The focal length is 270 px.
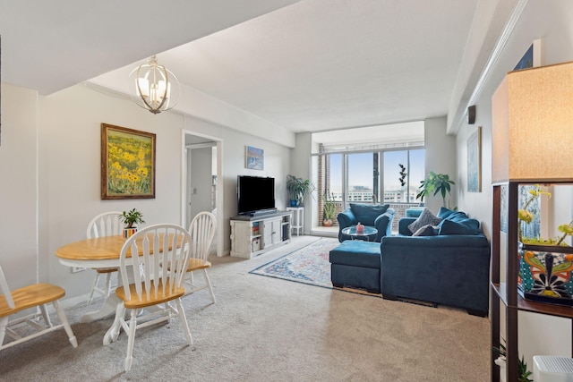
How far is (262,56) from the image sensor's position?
3.09m

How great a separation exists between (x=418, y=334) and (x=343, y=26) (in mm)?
2763

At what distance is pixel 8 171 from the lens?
94.3 inches

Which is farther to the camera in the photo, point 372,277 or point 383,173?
point 383,173

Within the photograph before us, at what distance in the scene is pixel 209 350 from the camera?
202 cm

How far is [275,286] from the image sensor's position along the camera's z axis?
330 cm

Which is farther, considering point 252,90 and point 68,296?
point 252,90

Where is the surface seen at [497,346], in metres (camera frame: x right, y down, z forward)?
(0.92, 0.68, 1.19)

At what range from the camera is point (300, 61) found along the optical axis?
320 centimetres

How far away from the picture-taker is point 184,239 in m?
2.11

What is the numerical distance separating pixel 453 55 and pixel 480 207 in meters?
1.73

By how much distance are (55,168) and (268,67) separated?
2532 mm

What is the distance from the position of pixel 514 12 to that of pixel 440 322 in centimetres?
239

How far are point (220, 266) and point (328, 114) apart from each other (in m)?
3.49

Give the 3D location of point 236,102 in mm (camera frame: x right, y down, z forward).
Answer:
(-857, -1529, 4719)

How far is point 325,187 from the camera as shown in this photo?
27.3ft

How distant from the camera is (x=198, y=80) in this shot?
3801 millimetres

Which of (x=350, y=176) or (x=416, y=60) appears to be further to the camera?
(x=350, y=176)

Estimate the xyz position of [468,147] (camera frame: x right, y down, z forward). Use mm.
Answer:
(2446, -589, 3672)

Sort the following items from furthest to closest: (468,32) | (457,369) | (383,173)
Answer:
(383,173) > (468,32) > (457,369)

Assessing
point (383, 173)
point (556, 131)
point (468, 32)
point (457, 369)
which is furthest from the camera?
point (383, 173)

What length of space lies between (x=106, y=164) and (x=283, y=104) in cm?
290

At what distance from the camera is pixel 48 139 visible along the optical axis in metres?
2.68
